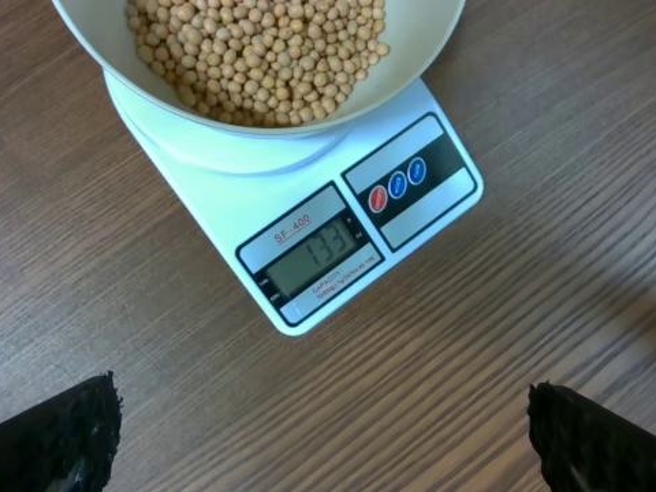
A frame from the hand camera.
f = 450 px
| estimated width of the display | 0.8 inches |
| length estimate for the display | 2.0 inches |
| the bowl vs the display closest | the bowl |
